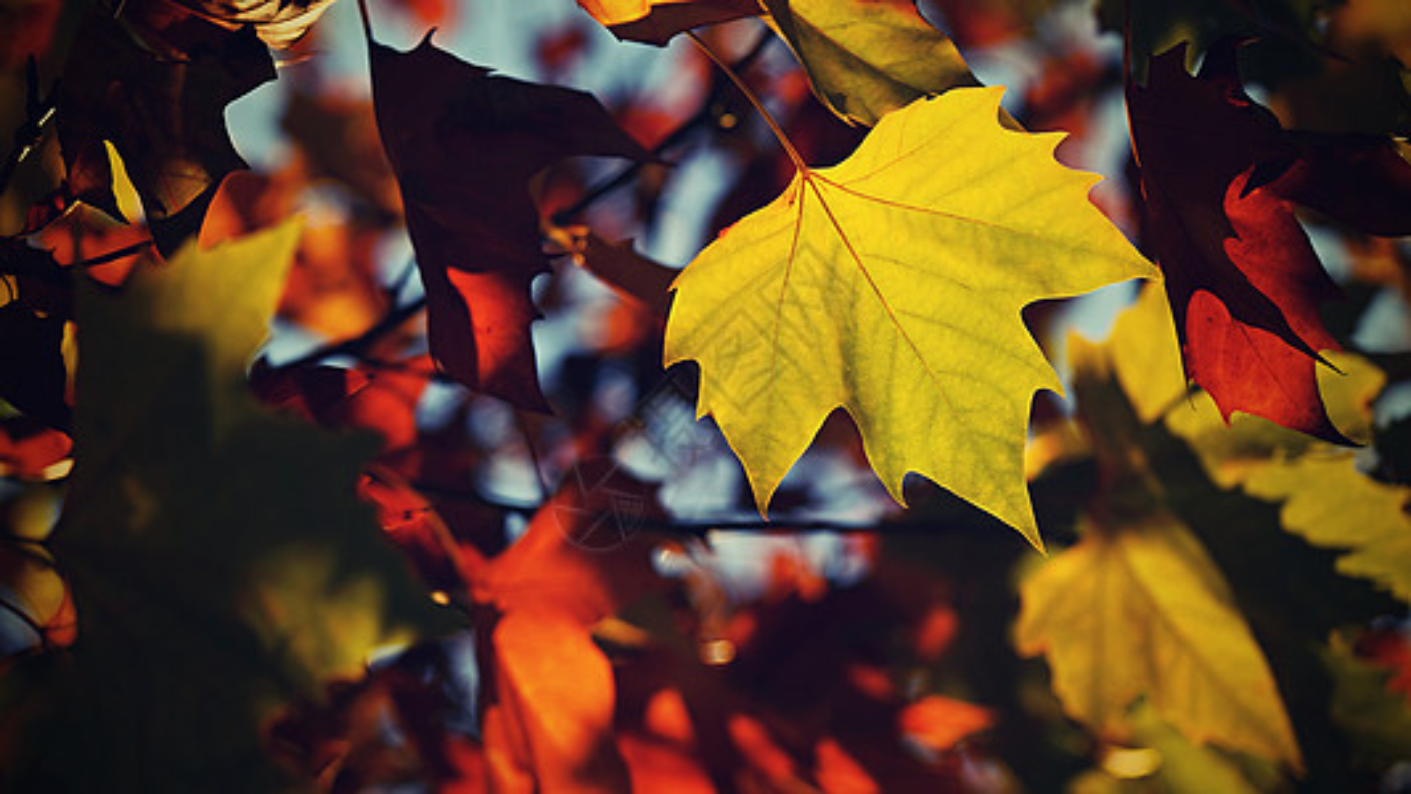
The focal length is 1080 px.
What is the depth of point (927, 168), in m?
0.306
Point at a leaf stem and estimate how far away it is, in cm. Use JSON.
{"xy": [753, 101], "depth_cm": 31.5}
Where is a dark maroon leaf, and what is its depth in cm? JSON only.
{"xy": [1250, 231], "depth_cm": 32.2}
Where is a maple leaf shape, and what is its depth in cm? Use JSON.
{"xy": [898, 300], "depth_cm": 32.6}
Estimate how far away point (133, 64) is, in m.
0.311
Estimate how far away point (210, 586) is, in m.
0.256
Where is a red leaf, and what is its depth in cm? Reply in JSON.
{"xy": [480, 199], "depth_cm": 34.0}
